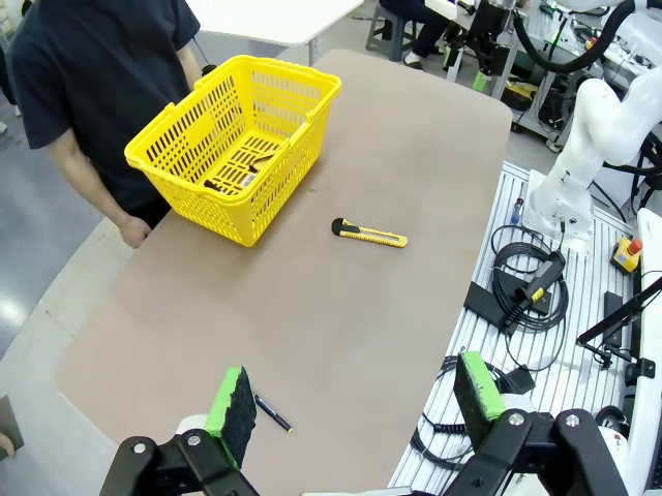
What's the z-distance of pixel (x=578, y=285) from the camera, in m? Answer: 0.819
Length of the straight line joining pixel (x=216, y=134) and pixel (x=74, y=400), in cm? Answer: 59.4
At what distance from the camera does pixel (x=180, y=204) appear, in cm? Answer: 64.1
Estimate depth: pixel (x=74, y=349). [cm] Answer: 56.2
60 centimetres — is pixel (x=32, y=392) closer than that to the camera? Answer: nope
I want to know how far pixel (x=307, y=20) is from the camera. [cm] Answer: 122.4
